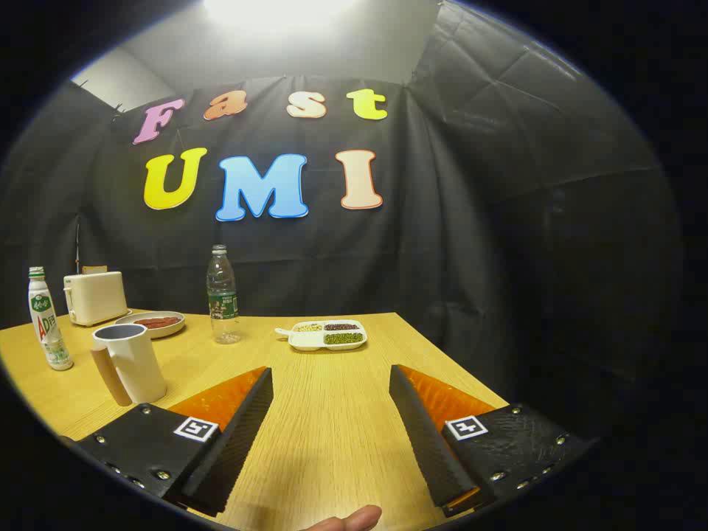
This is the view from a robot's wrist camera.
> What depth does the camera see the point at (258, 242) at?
Roughly 80.2 centimeters from the viewpoint.
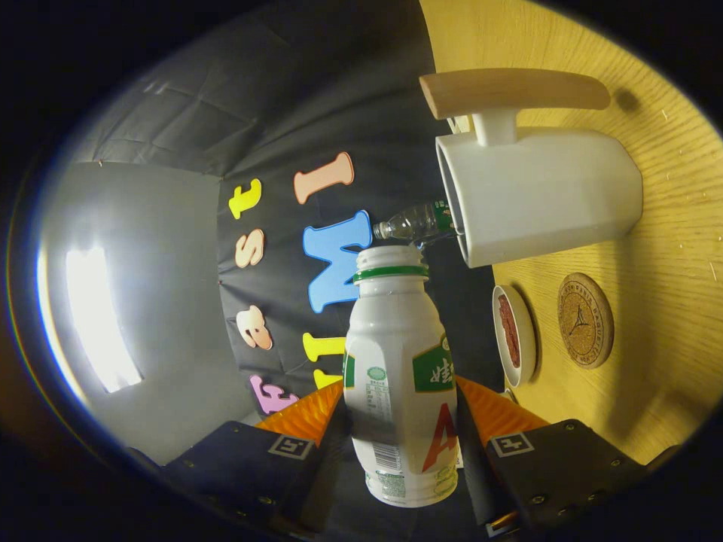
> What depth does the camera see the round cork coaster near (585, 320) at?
Roughly 14.1 centimeters from the viewpoint.
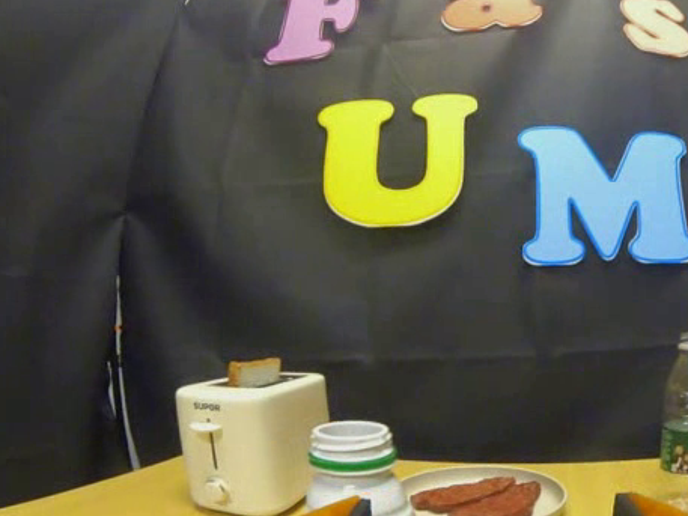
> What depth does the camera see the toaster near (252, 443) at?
Roughly 46.3 centimeters from the viewpoint.
